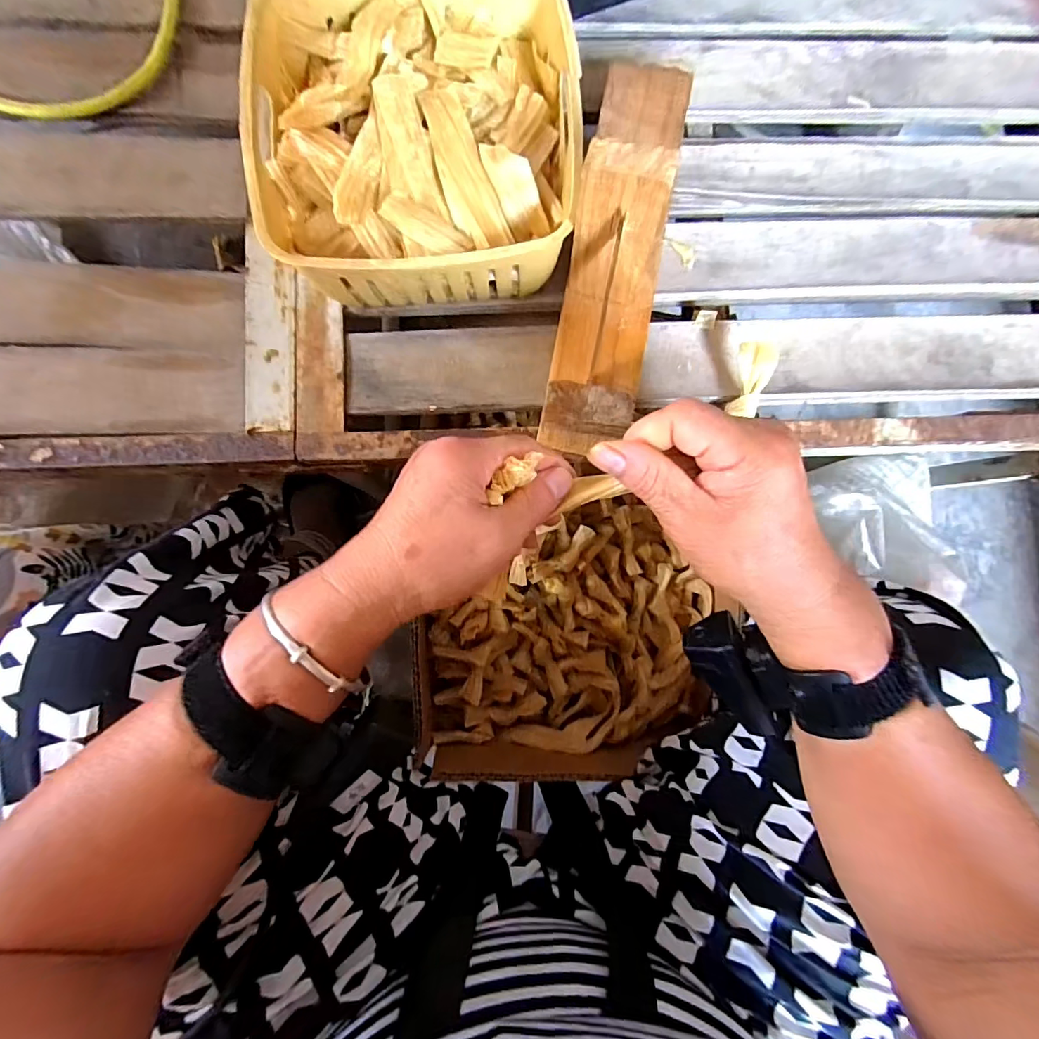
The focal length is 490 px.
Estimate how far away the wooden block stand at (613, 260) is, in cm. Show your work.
Endpoints: (649, 65), (578, 455)
True size ≈ 23.5 cm
Apparent size = sqrt((649 - 578)^2 + (455 - 65)^2) = 396 px
Depth = focal length * true size / apparent size = 490 * 23.5 / 396 = 29.1 cm
